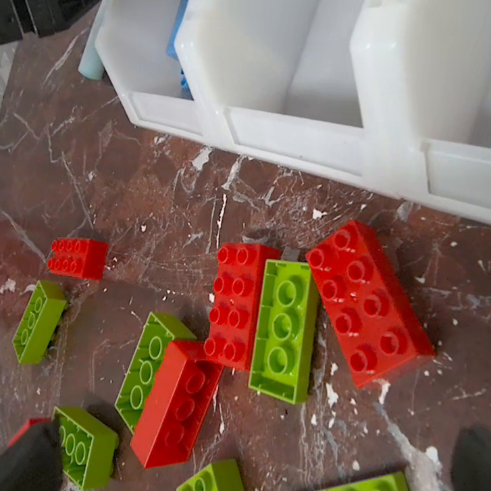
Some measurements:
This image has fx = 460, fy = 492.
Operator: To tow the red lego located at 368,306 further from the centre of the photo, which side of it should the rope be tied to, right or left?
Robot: right
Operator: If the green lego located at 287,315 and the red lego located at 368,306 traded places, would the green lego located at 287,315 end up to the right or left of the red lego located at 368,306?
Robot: right
